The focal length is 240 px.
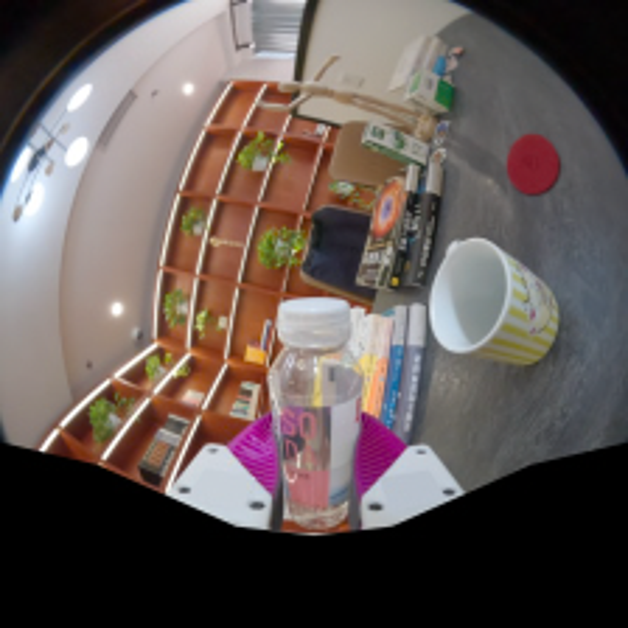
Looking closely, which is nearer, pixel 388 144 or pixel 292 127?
pixel 388 144

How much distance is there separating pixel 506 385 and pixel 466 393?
5.4 cm

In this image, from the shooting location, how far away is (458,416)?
0.695ft

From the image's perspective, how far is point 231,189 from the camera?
223.1 cm

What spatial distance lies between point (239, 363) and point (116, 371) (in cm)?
135.8

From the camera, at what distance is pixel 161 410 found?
1.554m

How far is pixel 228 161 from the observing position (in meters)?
2.018

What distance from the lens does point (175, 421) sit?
4.907 feet

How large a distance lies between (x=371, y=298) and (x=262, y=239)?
5.012 ft

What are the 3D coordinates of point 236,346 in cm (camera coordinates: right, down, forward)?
(-87.2, 37.2, 260.7)

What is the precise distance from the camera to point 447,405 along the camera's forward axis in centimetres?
23.6

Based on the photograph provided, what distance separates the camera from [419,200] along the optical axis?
34.5 cm

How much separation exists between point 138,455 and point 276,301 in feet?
6.571

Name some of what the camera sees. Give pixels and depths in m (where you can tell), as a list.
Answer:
- counter (548, 379)
- yellowish paper cup (494, 298): 0.159 m
- bottle (318, 407): 0.091 m

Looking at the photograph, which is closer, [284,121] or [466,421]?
[466,421]

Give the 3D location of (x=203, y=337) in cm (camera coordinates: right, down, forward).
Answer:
(-124.7, 28.0, 251.5)

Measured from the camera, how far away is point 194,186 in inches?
86.79

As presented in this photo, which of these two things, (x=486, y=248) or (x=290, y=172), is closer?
(x=486, y=248)
